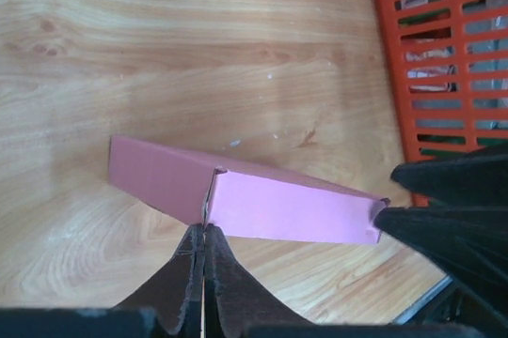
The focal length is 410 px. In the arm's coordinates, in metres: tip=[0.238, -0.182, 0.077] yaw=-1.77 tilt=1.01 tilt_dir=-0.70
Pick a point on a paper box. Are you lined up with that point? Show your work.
Paper box: pixel (264, 201)
Where the gripper would land if it went straight down: (115, 213)
Offset right in the picture ≈ 0.024 m
Offset up in the picture ≈ 0.011 m
Picture right, in the arm's axes = (cos(yaw), sin(yaw)) = (cos(-1.77), sin(-1.77)) = (-0.198, -0.980)
Picture up, in the arm's axes = (-sin(yaw), cos(yaw)) = (0.980, -0.198)
Move = offset right × picture right + offset up × picture up = 0.024 × (-0.198, -0.980) + 0.011 × (0.980, -0.198) = (0.006, -0.026) m
Goal = tip + move = (0.238, -0.182) + (0.006, -0.026) = (0.244, -0.208) m
Length of the move = √(0.006² + (-0.026)²) = 0.027 m
Lined up (within 0.02 m)? 0.027 ≥ 0.02, so no
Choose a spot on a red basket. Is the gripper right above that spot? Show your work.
Red basket: pixel (488, 18)
Where the gripper would land if it went straight down: (115, 213)
Offset right in the picture ≈ 0.241 m
Offset up in the picture ≈ 0.130 m
Picture right, in the arm's axes = (cos(yaw), sin(yaw)) = (cos(-1.77), sin(-1.77)) = (-0.198, -0.980)
Picture up, in the arm's axes = (-sin(yaw), cos(yaw)) = (0.980, -0.198)
Move = offset right × picture right + offset up × picture up = 0.241 × (-0.198, -0.980) + 0.130 × (0.980, -0.198) = (0.080, -0.262) m
Goal = tip + move = (0.238, -0.182) + (0.080, -0.262) = (0.318, -0.444) m
Length of the move = √(0.080² + (-0.262)²) = 0.274 m
Lined up (within 0.02 m)? 0.274 ≥ 0.02, so no
